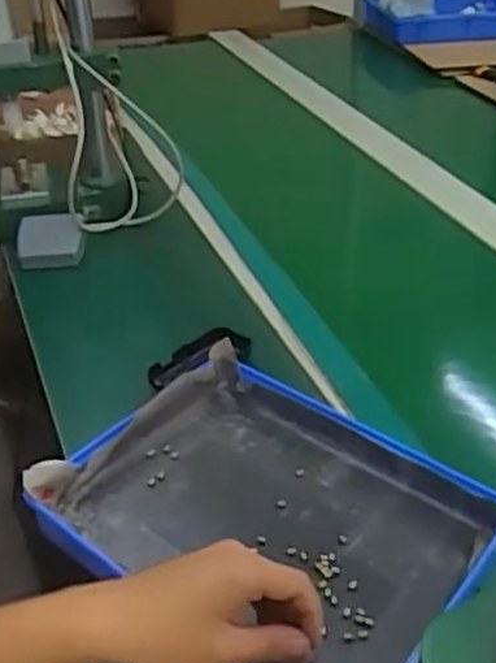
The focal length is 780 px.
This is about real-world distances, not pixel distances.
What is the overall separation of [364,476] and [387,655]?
0.580ft

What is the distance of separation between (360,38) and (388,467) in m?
1.67

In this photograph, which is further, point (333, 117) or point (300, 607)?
point (333, 117)

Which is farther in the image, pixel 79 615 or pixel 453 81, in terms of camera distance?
pixel 453 81

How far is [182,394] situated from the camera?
0.76m

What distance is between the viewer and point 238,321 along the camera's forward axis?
0.95 m

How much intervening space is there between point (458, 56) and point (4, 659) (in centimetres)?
175.2

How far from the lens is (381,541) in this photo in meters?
0.63

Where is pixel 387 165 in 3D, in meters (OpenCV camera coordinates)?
(0.236, -0.280, 1.299)

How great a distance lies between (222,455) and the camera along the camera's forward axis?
2.366 feet

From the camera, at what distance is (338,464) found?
0.71 meters

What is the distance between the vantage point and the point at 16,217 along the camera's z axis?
1085 mm

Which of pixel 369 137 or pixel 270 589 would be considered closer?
pixel 270 589

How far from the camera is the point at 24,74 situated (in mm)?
966

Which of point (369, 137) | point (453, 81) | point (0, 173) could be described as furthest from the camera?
point (453, 81)

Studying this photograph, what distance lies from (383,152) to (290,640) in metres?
0.99

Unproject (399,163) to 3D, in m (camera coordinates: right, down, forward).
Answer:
(0.252, -0.280, 1.280)

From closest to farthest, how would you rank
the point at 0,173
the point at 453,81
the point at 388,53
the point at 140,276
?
the point at 140,276
the point at 0,173
the point at 453,81
the point at 388,53

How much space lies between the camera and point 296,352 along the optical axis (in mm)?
878

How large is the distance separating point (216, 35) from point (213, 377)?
4.497 ft

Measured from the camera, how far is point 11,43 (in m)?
0.99

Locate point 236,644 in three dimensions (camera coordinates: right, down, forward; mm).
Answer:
(-6, 190, 486)

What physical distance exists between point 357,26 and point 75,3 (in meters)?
1.23
